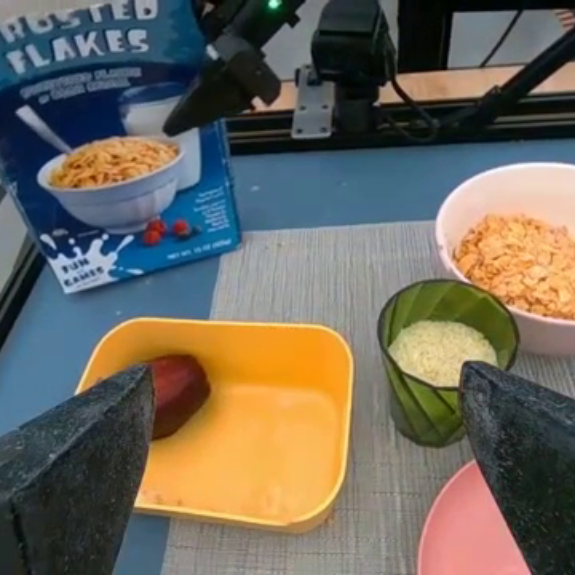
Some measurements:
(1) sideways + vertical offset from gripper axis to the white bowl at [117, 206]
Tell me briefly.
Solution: Go 6.2 inches left and 1.4 inches down.
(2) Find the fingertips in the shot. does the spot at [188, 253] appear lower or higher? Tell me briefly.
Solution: In the shot, the spot at [188, 253] appears higher than the fingertips.
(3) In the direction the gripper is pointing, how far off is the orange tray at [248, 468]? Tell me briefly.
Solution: About 9.4 inches.
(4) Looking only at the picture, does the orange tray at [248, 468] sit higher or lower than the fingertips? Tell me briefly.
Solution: The orange tray at [248, 468] is lower in the picture.
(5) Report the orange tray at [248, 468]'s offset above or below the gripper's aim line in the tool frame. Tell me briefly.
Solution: Estimate: 8.4 inches down.
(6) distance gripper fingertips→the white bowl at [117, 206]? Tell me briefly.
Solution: I estimate 16.6 inches.
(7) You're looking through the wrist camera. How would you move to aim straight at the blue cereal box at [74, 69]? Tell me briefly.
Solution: The offset is 6.7 inches left and 3.3 inches up.
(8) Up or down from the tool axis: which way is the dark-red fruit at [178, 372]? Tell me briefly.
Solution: The gripper should go down.
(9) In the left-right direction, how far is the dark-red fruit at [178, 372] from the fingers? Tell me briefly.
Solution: About 3.4 inches left.
